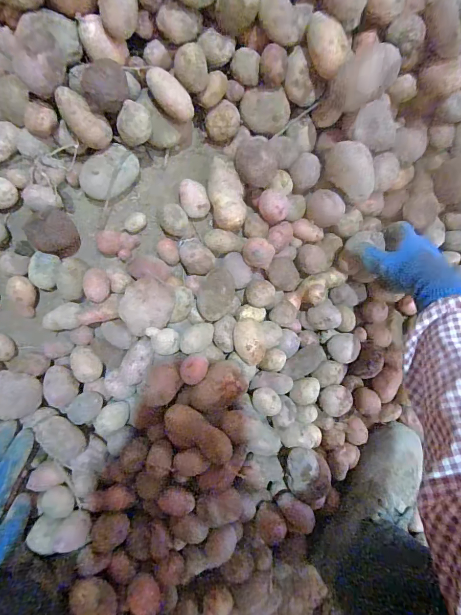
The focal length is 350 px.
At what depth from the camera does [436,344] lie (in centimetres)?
33.7

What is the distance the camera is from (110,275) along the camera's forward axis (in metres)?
0.431

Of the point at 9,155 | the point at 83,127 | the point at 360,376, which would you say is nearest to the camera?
the point at 83,127

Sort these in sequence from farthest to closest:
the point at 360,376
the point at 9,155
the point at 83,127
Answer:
the point at 360,376, the point at 9,155, the point at 83,127

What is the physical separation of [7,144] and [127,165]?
0.141 m

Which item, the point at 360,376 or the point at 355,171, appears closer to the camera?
the point at 355,171

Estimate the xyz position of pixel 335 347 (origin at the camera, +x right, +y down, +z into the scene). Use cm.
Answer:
(15.0, 5.7, 49.3)

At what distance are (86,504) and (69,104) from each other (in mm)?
461

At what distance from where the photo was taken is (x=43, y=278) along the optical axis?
1.389 feet

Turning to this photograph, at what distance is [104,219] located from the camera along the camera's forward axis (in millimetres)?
452

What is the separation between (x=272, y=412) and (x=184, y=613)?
30.3 cm

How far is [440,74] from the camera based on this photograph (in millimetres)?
411

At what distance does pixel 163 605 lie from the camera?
46.7 cm

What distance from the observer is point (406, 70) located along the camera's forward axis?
43.0 cm

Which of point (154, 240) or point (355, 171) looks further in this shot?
point (154, 240)

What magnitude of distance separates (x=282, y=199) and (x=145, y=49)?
23.1cm

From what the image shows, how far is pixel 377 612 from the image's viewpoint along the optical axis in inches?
16.05

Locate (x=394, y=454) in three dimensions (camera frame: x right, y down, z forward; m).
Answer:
(0.236, 0.210, 0.495)

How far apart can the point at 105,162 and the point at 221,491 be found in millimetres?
422

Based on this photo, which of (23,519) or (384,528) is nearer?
(23,519)

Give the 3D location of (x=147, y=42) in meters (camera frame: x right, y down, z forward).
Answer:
(-0.094, -0.304, 0.403)

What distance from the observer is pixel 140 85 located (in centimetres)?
40.7

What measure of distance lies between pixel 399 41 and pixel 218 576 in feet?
2.296
